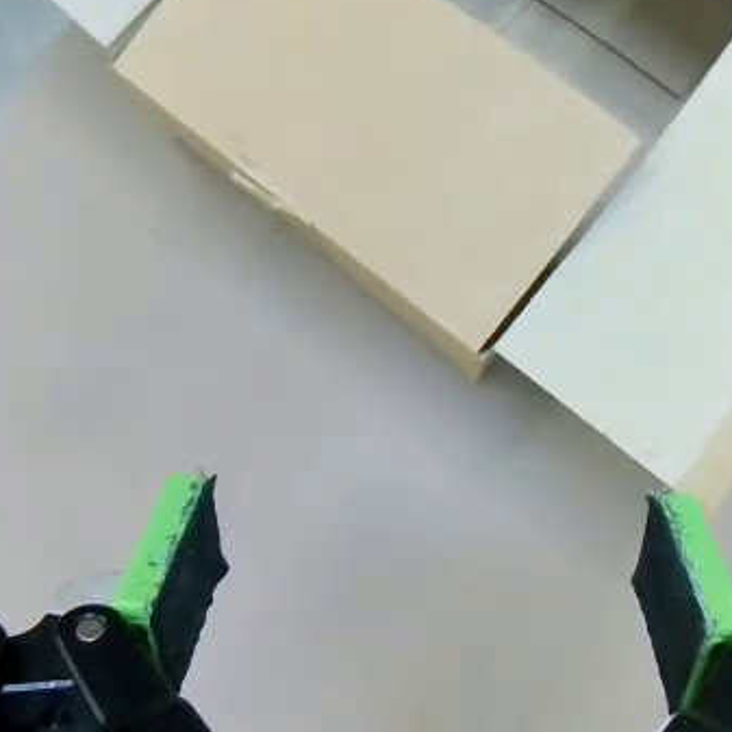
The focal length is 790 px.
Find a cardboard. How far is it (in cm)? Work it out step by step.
Position in the image: (355, 101)
Edge pixels: (290, 216), (452, 9)
Apparent size = sqrt((452 - 290)^2 + (216 - 9)^2) = 263 px
Real size: about 12.7 cm
Depth = focal length * real size / apparent size = 790 * 12.7 / 263 = 38.1 cm
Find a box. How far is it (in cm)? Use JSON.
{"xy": [437, 92], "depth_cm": 35.8}
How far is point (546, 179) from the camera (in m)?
0.346
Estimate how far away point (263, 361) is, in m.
0.457
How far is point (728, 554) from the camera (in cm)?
41.2
